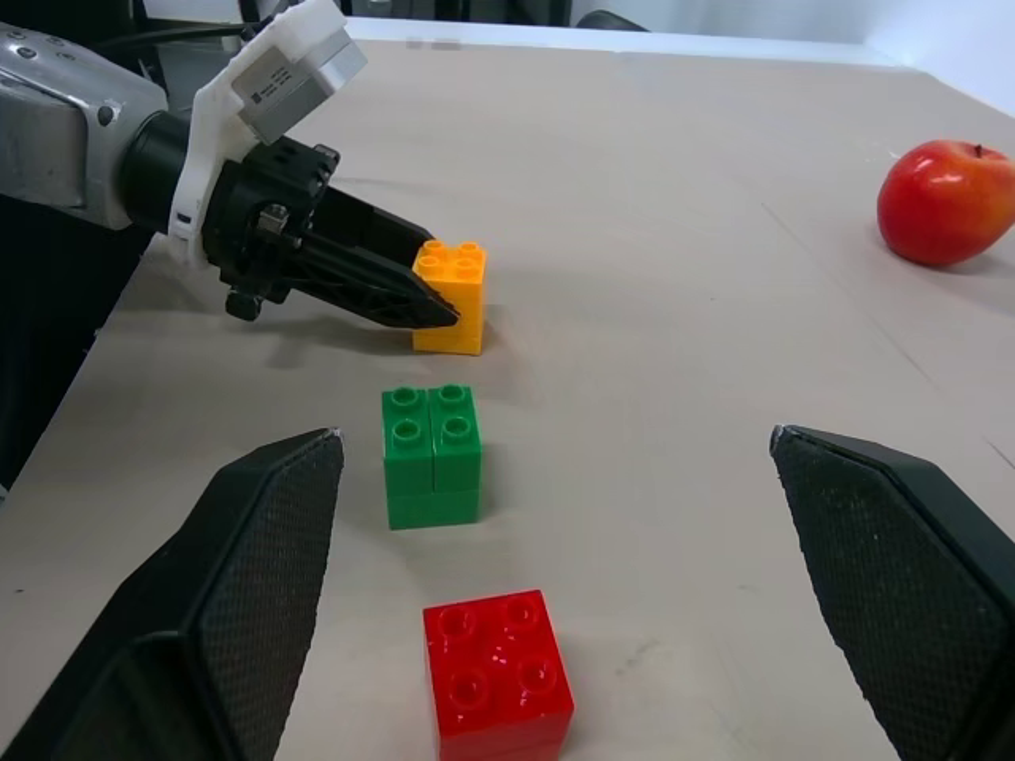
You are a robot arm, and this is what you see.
I'd like to know the width of the green cube seen at (x=403, y=405). Measure in inches. Number only. 0.6
Distance, the studded red cube seen at (x=498, y=680) to the green cube seen at (x=403, y=405) in inches? Number only. 3.5
how long is the green cube seen at (x=403, y=405)
Measure in inches. Number only. 1.4
For the green cube seen at (x=403, y=405) and the studded red cube seen at (x=498, y=680), whose distance to the camera is larger? green cube
